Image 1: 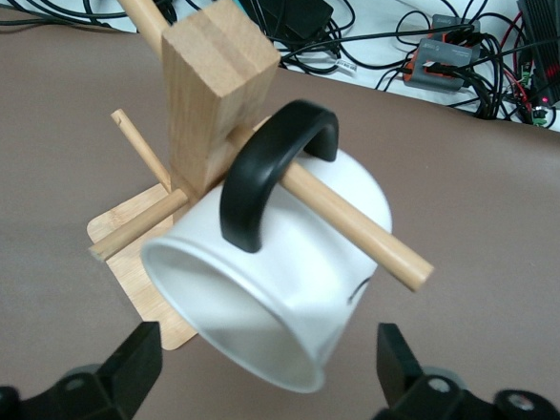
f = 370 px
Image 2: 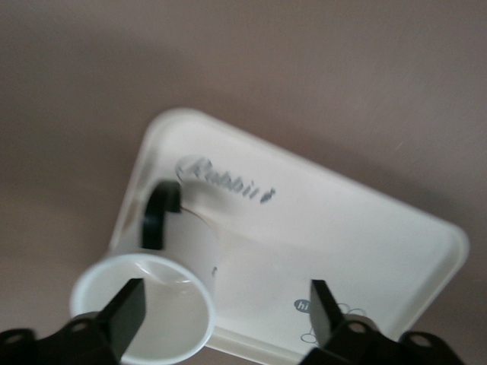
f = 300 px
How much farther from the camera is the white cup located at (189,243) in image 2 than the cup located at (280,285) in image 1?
0.075 metres
